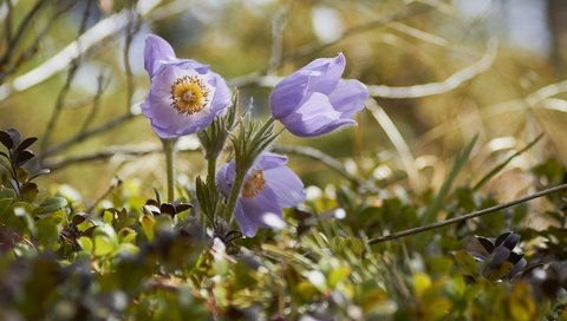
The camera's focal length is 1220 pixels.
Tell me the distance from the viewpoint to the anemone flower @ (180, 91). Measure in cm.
Roughly 64.0 cm.
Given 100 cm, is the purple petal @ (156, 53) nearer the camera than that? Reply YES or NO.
YES.
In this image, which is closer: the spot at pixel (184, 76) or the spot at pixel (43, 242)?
The spot at pixel (43, 242), I think.
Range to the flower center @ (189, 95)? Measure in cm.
64.1 cm, roughly.
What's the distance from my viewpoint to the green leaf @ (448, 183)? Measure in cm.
Close to 72.0 cm.
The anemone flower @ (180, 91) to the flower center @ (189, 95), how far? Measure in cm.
Roughly 0.5 cm.
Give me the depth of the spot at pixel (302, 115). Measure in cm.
Somewhere near 62.4 cm.
